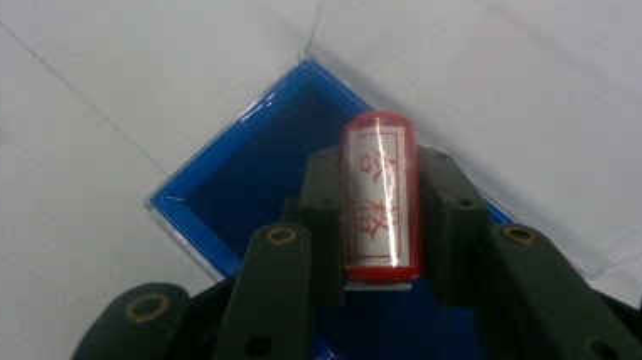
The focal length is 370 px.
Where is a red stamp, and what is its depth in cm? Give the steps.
Location: (381, 201)
Opposite edges: (377, 111), (383, 284)
Span in pixels = √((383 - 377)² + (284 - 111)²) = 173 px
Physical span ≈ 4.4 cm
Depth = focal length × physical span / span in pixels = 370 × 4.4 / 173 = 9.4 cm
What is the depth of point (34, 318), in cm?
12.8
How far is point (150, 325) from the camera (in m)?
0.054
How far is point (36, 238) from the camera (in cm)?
13.7
